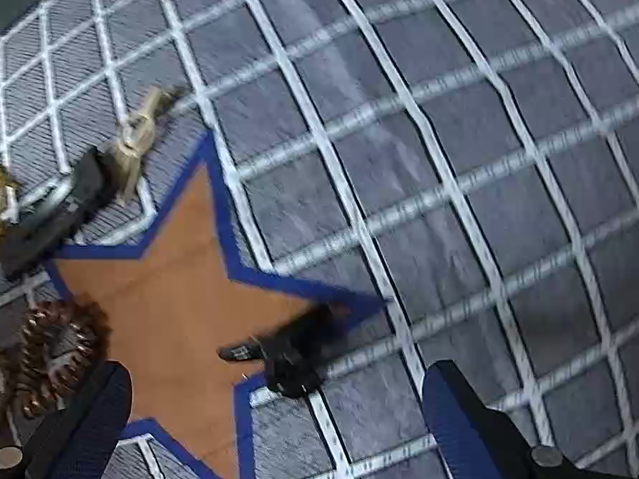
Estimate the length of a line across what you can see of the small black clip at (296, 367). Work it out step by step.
Physical size: about 2.8 cm
Edge pixels: (277, 326), (309, 394)
Size in the image = sqrt((309 - 277)^2 + (394 - 326)^2) = 75 px
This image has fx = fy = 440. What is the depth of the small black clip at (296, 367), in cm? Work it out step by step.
Depth = focal length * physical size / size in the image = 440 * 2.8 / 75 = 16.4 cm
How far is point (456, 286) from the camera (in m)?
0.15
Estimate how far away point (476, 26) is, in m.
0.16
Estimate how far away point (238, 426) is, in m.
0.17
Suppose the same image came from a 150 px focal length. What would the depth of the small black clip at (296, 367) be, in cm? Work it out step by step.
Depth = focal length * physical size / size in the image = 150 * 2.8 / 75 = 5.6 cm
